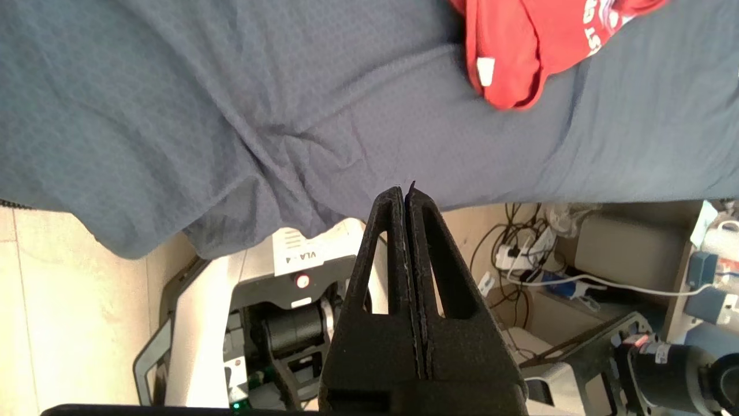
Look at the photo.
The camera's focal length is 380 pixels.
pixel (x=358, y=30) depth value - 31.4 cm
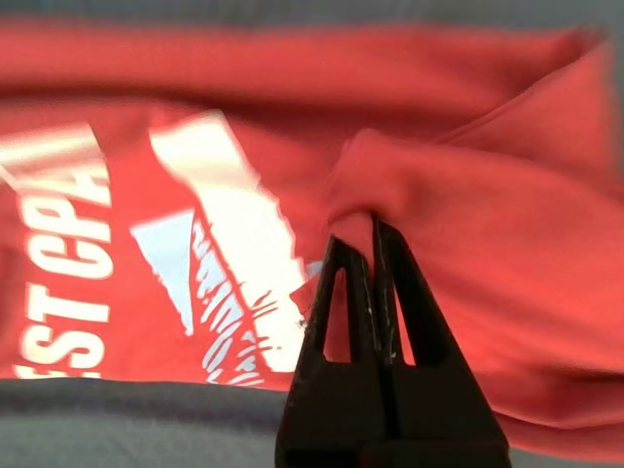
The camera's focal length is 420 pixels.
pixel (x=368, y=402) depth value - 7.3 cm
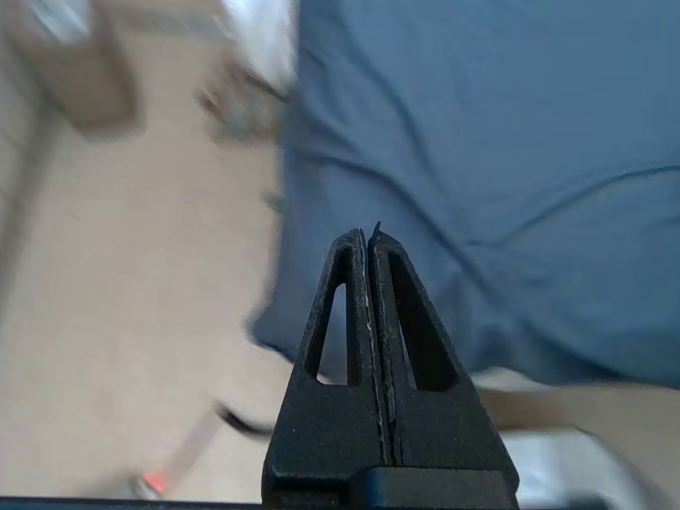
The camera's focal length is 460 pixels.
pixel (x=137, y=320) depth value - 96.1 cm
